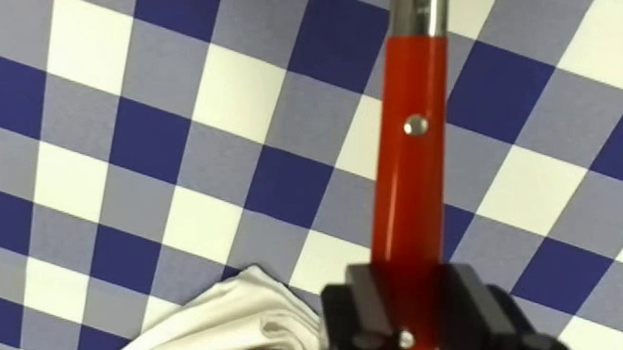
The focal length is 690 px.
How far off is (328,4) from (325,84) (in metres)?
0.04

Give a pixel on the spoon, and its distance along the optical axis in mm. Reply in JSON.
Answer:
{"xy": [410, 158], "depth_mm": 162}

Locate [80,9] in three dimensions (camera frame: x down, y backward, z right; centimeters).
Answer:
(-8.3, -35.1, -11.6)

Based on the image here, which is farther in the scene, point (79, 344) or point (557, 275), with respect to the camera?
point (79, 344)

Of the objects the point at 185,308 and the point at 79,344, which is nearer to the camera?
the point at 185,308

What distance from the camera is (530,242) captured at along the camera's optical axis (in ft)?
1.27

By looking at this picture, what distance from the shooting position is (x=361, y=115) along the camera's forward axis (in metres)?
0.36

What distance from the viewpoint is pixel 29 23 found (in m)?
0.36

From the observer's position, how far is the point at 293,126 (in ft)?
1.21

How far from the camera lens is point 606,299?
40.1 cm

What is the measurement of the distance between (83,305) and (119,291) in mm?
30

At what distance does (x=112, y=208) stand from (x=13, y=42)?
0.11 meters

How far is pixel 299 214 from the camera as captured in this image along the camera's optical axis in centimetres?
39.5

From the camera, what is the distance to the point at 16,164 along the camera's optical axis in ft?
1.31

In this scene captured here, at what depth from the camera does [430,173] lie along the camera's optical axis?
163mm

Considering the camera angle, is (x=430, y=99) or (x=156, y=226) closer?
(x=430, y=99)

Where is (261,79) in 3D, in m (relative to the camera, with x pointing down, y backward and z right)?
(-0.048, -0.358, -0.026)

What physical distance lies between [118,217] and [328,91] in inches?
5.93
